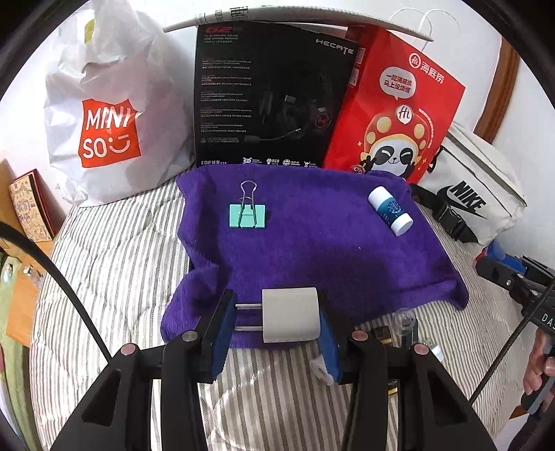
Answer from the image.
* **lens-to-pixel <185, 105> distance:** 0.223 m.
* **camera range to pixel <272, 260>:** 0.227 m.
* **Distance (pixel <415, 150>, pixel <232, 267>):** 0.370 m.
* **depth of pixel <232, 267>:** 0.215 m.
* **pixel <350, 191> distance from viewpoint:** 0.313 m.
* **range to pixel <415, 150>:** 0.302 m.
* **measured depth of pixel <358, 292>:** 0.218 m.
